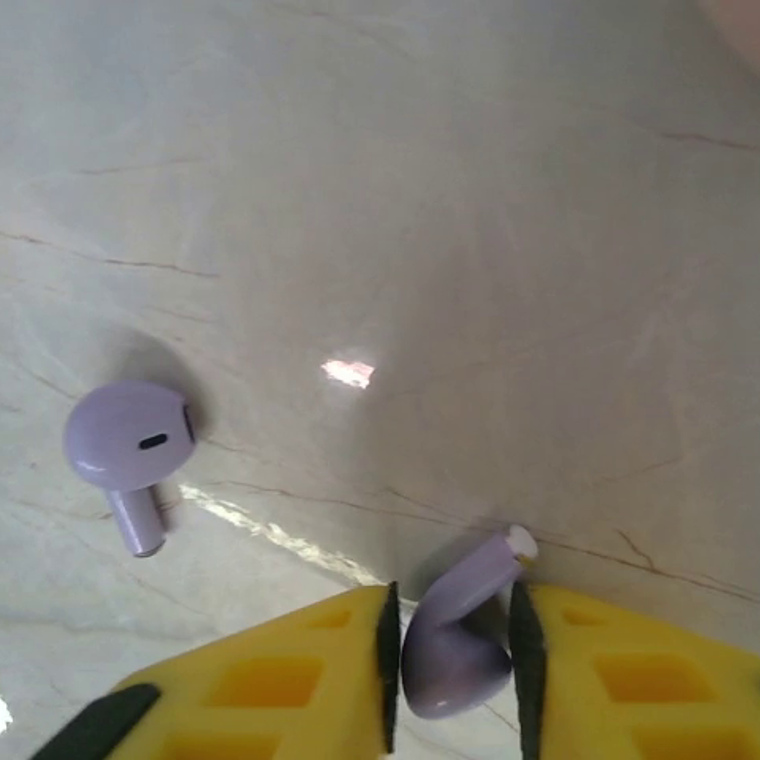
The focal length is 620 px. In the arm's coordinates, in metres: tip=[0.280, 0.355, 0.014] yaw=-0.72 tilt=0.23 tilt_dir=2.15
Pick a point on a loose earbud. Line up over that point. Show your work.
Loose earbud: at (129, 447)
Where the gripper would land: (456, 616)
Error right in the picture ~ -0.043 m
Error up in the picture ~ 0.029 m
Picture right, in the arm's axes = (cos(yaw), sin(yaw)) = (cos(-0.72), sin(-0.72)) = (0.752, -0.659)
Picture up, in the arm's axes = (-sin(yaw), cos(yaw)) = (0.659, 0.752)
Move = error right * picture right + error up * picture up = -0.043 * (0.752, -0.659) + 0.029 * (0.659, 0.752) = (-0.013, 0.050) m
Target = tip + move = (0.280, 0.355) + (-0.013, 0.050) = (0.267, 0.405) m
Distance to move = sqrt((-0.013)**2 + 0.050**2) = 0.052 m
Lined up before moving (within 0.02 m)? 0.052 >= 0.02, so no
